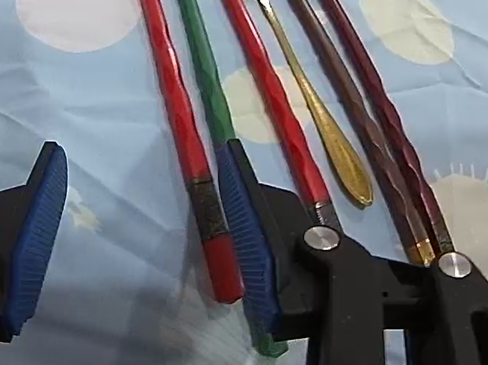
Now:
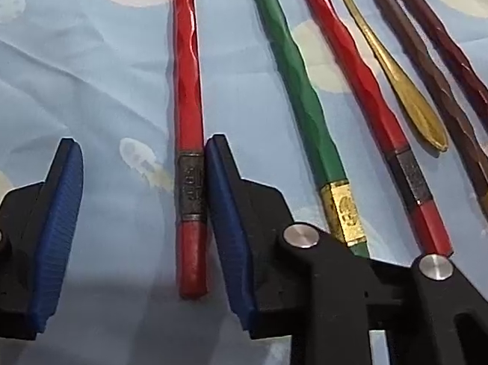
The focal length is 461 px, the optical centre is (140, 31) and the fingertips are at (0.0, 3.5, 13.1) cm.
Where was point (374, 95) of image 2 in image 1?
[299, 147]
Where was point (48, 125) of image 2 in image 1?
out of view
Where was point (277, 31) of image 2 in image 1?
[207, 81]
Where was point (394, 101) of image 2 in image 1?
[322, 153]
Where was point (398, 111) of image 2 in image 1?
[324, 164]
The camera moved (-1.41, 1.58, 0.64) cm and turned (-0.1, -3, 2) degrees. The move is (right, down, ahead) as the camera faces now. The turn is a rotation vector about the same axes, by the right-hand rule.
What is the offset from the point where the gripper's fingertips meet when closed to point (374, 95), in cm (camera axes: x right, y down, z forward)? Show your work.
In image 1: (299, 147)
Lens distortion: large, but it mostly cancels out here
With the camera's turn undone = (299, 147) rotated by (0.1, 3, -2) degrees = (331, 142)
Parallax in y = 142 − 95 = 47 px
Pixels from centre = 142 − 31 = 111 px
Depth = (focal length × move down − pixels from centre × move ahead) ÷ parallax = (461 × 1.58 − 111 × 0.64) ÷ 47 = (728.38 − 71.04) ÷ 47 = 657.34 ÷ 47 = 14.0 cm
Right of the camera ≈ 7.9 cm
Down from the camera ≈ 2.1 cm
From the fingertips = (right, down, depth) − fingertips = (7.9, 2.1, 14.0) − (0.0, 3.5, 13.1) = (7.9, -1.4, 0.9) cm
Between the fingers? no
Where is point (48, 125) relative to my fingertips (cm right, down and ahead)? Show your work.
In image 1: out of view, so can't triangulate
Depth by eye ≈ 13.1 cm
Right of the camera ≈ -2.7 cm
Down from the camera ≈ 2.8 cm
From the fingertips = (right, down, depth) − fingertips = (-2.7, 2.8, 13.1) − (0.0, 3.5, 13.1) = (-2.7, -0.7, 0.0) cm
Between the fingers? maybe
